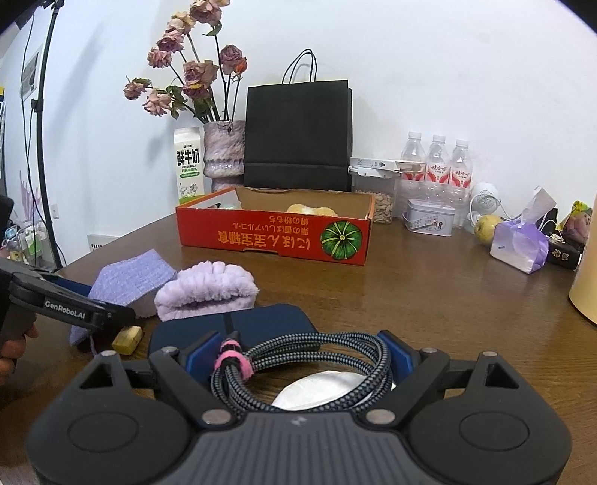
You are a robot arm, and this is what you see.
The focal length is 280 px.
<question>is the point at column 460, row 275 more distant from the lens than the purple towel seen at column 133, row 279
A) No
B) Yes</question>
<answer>B) Yes</answer>
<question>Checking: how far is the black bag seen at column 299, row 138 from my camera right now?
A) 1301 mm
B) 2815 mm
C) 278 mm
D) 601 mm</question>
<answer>D) 601 mm</answer>
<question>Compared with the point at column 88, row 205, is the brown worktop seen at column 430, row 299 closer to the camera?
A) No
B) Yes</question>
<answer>B) Yes</answer>
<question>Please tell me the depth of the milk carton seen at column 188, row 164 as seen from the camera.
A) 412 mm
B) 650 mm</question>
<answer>B) 650 mm</answer>
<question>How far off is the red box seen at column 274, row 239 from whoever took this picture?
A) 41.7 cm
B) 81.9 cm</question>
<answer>A) 41.7 cm</answer>
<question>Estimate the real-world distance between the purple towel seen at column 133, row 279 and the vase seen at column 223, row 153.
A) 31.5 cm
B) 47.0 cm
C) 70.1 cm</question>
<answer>B) 47.0 cm</answer>
